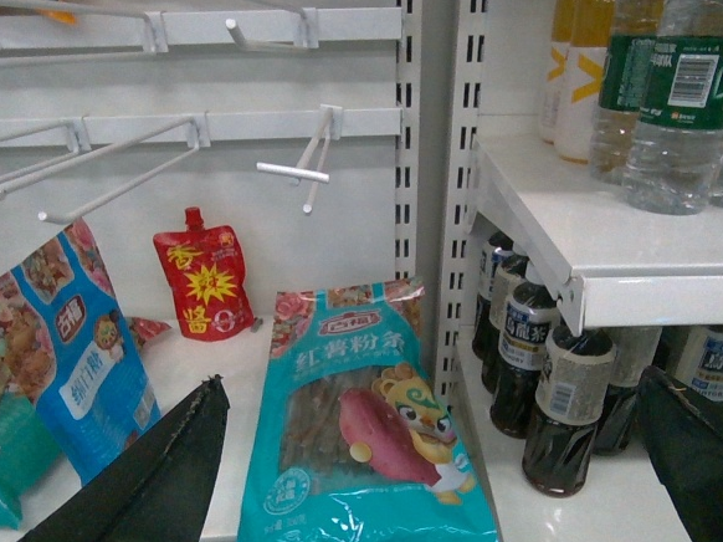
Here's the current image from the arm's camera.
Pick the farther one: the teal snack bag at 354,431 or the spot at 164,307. spot at 164,307
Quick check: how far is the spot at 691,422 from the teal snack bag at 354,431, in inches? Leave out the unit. 15.1
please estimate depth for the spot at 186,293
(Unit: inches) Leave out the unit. 24.7
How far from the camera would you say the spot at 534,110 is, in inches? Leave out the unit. 22.8
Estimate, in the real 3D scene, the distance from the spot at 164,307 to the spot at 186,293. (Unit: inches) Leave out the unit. 3.3
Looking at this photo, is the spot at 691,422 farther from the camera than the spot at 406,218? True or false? False
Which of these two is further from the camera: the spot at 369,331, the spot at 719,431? spot at 369,331
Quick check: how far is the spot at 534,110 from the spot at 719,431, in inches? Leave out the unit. 22.2
